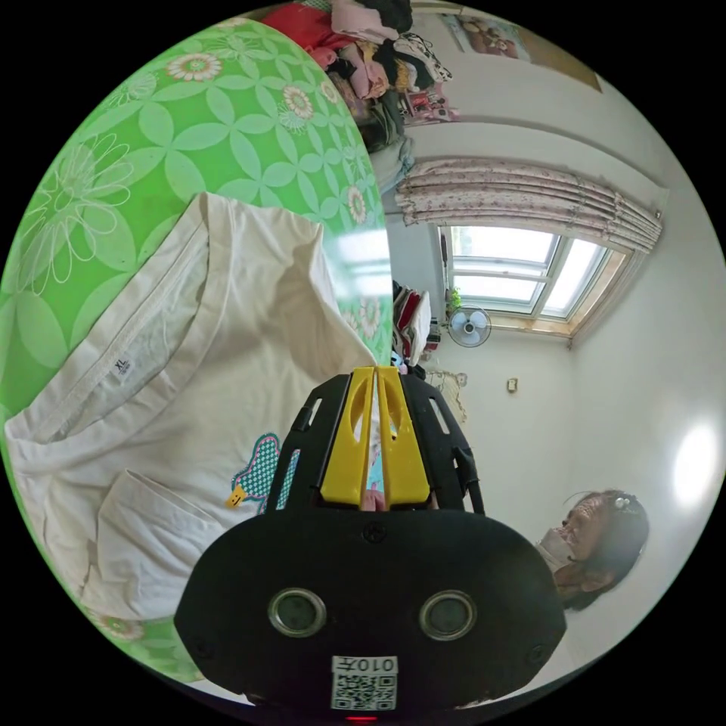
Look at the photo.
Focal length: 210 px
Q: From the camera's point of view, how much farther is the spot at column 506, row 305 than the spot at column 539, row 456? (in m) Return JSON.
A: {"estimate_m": 0.46}
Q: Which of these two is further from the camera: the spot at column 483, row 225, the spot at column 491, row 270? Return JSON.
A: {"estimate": "spot at column 491, row 270"}
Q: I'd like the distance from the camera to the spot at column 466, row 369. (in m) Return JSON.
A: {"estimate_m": 2.81}
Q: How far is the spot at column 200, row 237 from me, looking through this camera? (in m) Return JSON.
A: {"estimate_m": 0.11}
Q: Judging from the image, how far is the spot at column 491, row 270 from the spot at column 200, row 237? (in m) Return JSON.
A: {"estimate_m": 2.78}
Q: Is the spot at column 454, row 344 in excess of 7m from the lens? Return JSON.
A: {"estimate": false}
